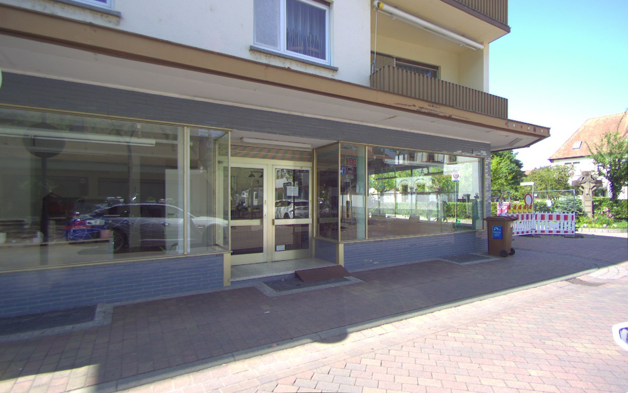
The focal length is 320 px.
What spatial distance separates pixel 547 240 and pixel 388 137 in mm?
8611

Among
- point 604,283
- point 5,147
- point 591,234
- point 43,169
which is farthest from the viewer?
point 591,234

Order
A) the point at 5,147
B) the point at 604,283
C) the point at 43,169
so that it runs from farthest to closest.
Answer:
the point at 43,169 → the point at 5,147 → the point at 604,283

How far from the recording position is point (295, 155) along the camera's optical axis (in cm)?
757

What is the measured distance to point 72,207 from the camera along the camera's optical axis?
432 inches

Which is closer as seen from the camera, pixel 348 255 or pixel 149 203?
pixel 348 255

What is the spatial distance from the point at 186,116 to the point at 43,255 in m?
3.09

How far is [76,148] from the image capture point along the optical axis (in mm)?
8820

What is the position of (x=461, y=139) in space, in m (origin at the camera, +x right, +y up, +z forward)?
(4.08, 1.61, 9.06)

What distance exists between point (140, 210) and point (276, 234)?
5863mm

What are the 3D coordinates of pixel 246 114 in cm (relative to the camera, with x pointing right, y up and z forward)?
(-127, 147, 582)

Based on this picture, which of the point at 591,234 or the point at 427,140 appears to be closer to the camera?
the point at 427,140

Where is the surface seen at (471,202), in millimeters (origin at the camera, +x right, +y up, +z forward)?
(4720, -101, 9816)

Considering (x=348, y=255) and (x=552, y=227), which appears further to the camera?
(x=552, y=227)

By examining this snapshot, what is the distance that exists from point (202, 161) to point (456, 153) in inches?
268

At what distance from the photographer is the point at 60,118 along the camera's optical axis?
4954 mm

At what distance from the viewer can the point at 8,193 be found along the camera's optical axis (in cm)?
773

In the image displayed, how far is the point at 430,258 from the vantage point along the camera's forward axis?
310 inches

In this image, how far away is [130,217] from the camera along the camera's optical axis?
948 centimetres

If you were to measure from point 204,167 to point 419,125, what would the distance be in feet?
16.6

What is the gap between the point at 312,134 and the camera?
21.6 feet

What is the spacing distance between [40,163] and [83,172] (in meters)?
1.16

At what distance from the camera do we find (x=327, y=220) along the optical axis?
12.4 m
